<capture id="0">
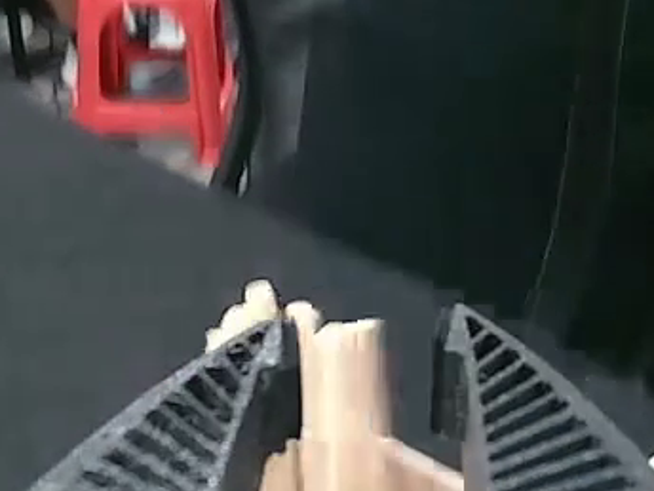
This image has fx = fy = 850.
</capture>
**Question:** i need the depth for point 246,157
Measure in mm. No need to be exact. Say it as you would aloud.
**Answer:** nine hundred three millimetres

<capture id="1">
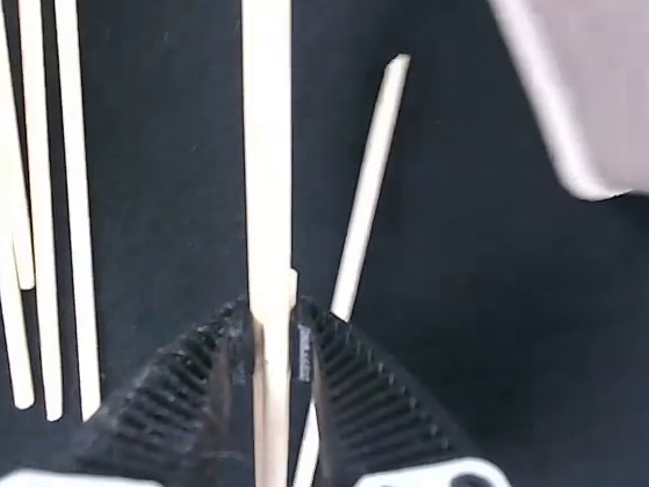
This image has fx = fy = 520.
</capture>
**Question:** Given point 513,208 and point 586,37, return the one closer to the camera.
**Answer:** point 586,37

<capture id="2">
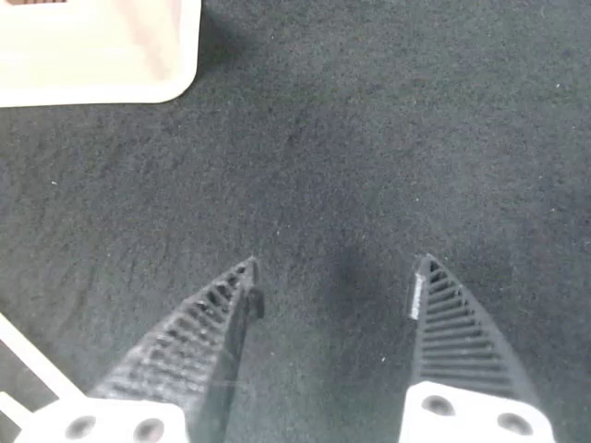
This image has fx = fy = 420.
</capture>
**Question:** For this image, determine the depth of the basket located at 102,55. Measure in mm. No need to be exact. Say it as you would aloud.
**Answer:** one hundred sixty-two millimetres

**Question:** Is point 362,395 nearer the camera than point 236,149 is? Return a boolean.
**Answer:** true

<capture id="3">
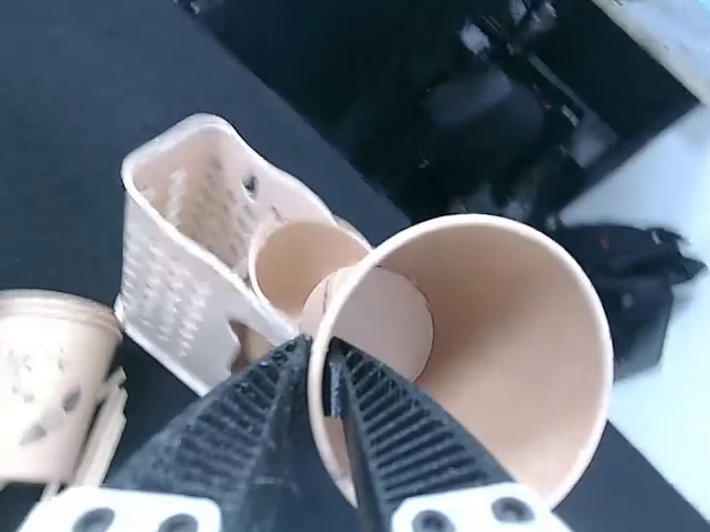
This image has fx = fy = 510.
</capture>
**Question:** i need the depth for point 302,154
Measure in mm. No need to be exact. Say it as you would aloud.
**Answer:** four hundred ninety-nine millimetres

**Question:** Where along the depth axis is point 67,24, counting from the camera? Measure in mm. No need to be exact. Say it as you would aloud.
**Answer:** four hundred sixty-four millimetres

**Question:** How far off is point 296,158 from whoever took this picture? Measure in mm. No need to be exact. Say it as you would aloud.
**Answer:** four hundred ninety-four millimetres

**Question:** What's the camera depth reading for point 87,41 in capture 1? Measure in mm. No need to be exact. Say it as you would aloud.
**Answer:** one hundred fifty-six millimetres

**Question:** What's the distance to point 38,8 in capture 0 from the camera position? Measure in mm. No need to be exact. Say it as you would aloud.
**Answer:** one thousand eight hundred thirty-nine millimetres

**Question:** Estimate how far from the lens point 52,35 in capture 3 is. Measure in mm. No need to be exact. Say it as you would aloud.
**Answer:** four hundred fifty-one millimetres

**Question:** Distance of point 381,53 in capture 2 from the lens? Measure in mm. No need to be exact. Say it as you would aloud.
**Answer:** one hundred eighty-eight millimetres

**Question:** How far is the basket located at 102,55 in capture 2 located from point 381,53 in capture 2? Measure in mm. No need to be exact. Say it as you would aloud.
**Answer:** one hundred seventeen millimetres

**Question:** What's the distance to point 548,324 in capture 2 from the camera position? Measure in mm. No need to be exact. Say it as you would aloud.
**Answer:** one hundred fifty-five millimetres

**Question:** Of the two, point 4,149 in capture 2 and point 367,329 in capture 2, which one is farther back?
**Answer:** point 4,149 in capture 2

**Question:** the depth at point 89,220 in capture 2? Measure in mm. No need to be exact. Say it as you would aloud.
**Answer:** one hundred seventy-one millimetres

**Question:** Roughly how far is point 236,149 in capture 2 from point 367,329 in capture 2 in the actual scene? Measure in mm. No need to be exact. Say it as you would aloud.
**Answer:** ninety-two millimetres

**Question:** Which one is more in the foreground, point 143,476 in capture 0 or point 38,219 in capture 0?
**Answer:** point 143,476 in capture 0

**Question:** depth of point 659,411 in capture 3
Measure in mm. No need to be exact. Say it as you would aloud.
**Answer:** eight hundred seventy-nine millimetres

